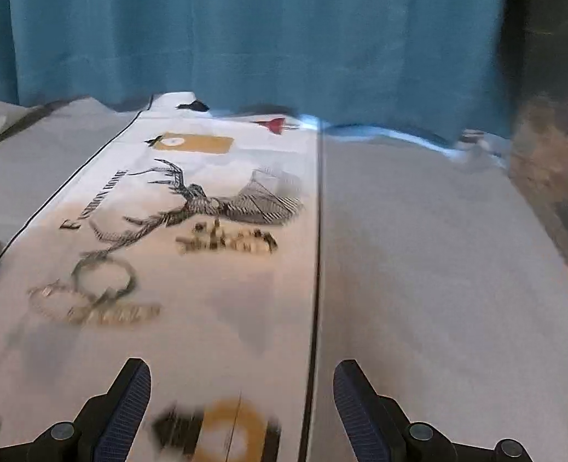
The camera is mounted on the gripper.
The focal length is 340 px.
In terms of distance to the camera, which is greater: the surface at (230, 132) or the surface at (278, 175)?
surface at (230, 132)
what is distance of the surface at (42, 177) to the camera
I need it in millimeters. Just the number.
376
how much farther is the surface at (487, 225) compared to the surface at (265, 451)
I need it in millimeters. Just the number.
205
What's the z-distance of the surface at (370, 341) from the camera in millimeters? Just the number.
231
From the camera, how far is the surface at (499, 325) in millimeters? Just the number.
251
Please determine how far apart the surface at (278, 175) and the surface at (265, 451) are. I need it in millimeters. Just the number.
304
